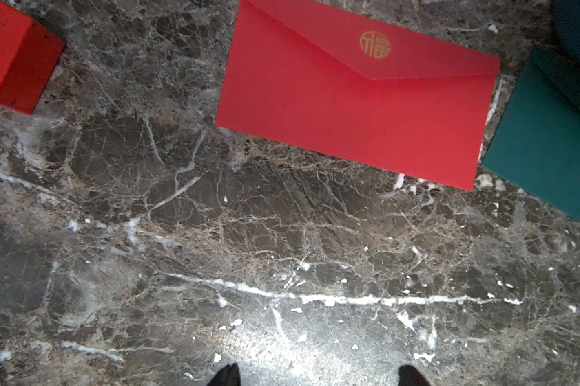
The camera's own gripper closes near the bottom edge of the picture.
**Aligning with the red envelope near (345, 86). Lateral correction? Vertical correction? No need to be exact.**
right by 3 cm / up by 8 cm

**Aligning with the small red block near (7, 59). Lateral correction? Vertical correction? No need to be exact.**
left by 20 cm / up by 10 cm

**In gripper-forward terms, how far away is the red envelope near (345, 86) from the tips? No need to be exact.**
19 cm

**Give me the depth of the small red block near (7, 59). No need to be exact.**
18 cm

